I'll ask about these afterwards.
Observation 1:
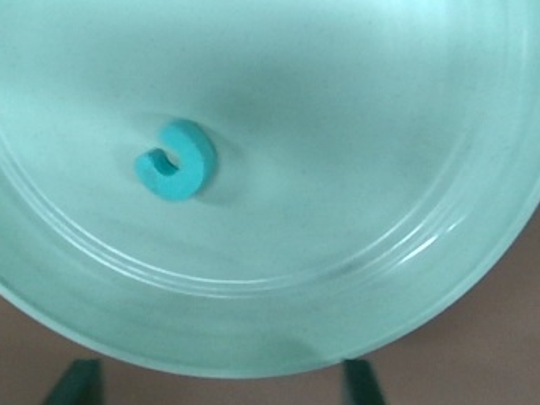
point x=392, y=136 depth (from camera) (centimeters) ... 18.2
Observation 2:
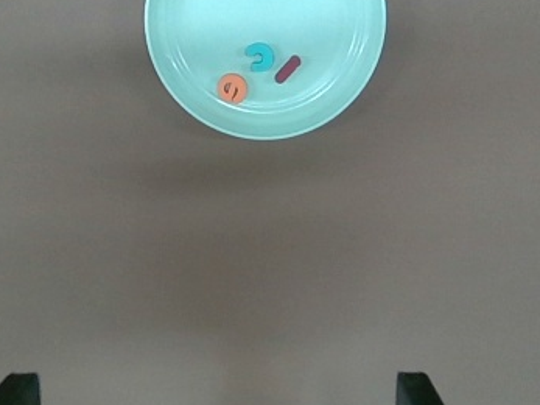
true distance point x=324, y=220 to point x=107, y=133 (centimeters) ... 22.1
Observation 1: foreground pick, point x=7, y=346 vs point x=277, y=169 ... point x=277, y=169
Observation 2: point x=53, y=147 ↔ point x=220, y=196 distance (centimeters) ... 16.0
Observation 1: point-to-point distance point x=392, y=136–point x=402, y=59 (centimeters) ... 2.3
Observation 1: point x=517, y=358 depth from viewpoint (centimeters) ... 22.0
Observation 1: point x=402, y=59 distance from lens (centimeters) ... 17.4
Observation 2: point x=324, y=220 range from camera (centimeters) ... 59.3
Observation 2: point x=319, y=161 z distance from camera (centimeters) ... 56.6
